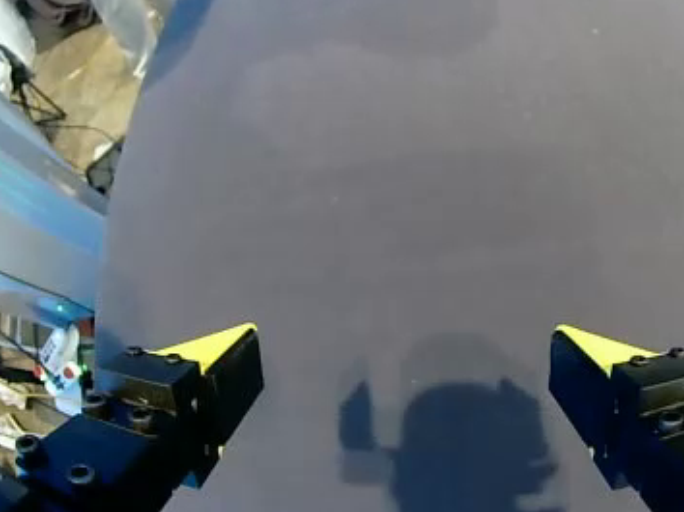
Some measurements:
### The point at (74, 271) closer than 290 millimetres to the lens?
(1) Yes
(2) No
2

### Is the point at (232, 389) less than 50 millimetres out from the lens?
(1) Yes
(2) No
2

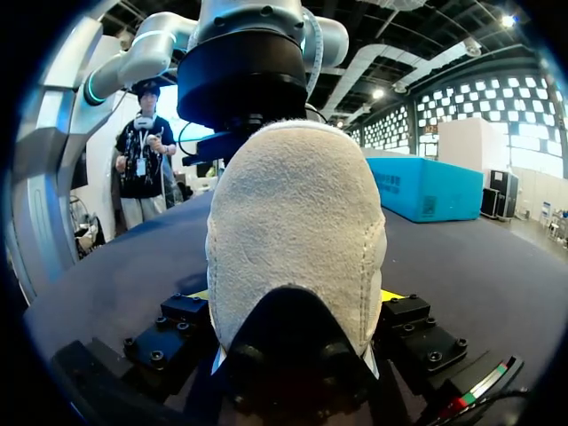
### The point at (435, 249) closer than 400 millimetres to the lens?
(1) Yes
(2) No
1

### Is the point at (206, 181) less than 2000 millimetres out from the lens?
(1) No
(2) Yes
1

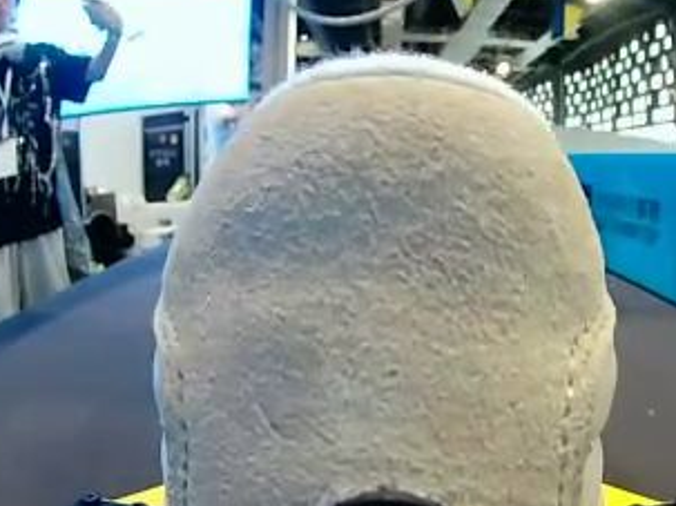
### The point at (639, 248) closer than 300 millimetres to the lens?
(1) No
(2) Yes
1

### Is the point at (177, 18) less than 700 millimetres out from the lens?
(1) No
(2) Yes
1

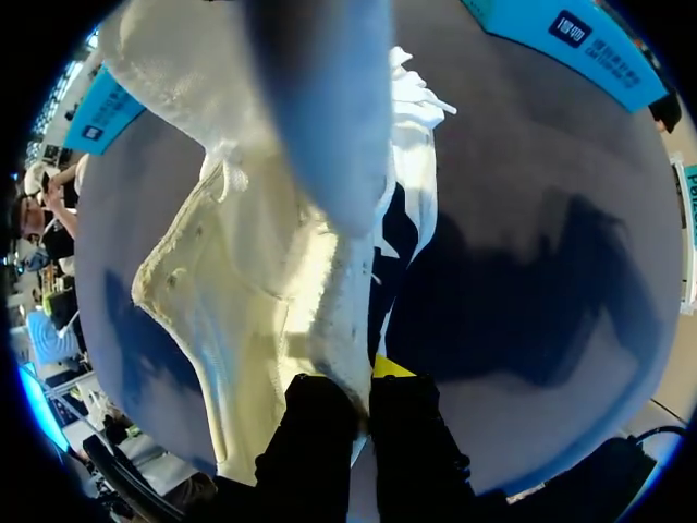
### The point at (478, 324) closer than 310 millimetres to the lens?
(1) No
(2) Yes
2

### Is the point at (543, 207) less than 60 millimetres out from the lens?
(1) Yes
(2) No
2

